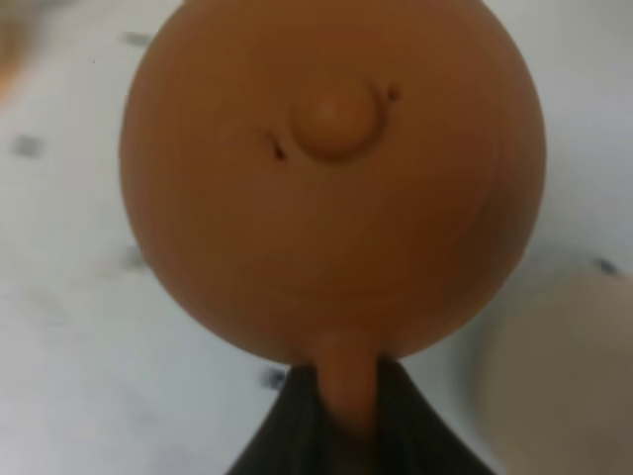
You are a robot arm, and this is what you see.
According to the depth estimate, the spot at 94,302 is 0.26 meters from the camera.
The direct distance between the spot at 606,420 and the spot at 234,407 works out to 0.16 meters.
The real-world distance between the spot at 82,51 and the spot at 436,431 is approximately 0.26 meters.
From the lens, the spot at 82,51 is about 0.28 meters away.
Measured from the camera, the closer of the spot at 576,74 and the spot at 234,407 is the spot at 234,407.
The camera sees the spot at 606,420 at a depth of 0.26 meters.
